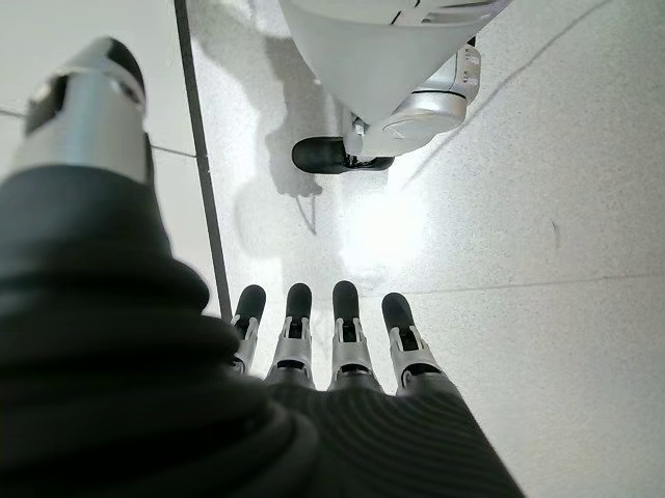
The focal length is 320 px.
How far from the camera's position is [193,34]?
23.43 inches

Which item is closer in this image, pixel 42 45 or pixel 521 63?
pixel 42 45

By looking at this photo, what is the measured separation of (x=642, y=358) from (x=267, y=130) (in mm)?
797

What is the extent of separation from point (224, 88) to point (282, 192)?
0.693 ft

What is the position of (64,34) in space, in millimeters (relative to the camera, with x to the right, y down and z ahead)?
(-225, -177, 310)

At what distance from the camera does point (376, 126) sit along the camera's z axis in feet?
1.02

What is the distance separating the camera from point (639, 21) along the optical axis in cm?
54.8

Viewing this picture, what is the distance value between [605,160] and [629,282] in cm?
22.1

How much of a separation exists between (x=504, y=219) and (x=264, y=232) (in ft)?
1.43

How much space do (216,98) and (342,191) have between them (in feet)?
0.93

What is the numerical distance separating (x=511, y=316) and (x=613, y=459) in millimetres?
342

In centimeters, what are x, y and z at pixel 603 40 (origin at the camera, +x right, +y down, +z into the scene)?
(47.8, -30.7, 55.3)

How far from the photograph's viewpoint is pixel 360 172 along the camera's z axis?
0.60 meters

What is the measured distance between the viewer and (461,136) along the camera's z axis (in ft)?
1.91

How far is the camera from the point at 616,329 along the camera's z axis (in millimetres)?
606

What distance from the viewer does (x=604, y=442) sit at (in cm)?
63.0

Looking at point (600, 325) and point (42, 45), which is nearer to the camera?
point (42, 45)

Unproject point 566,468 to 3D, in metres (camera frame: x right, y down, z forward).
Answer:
(0.486, 0.457, 0.639)

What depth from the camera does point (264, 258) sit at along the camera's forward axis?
62.5 centimetres

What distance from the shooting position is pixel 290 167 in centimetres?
60.7
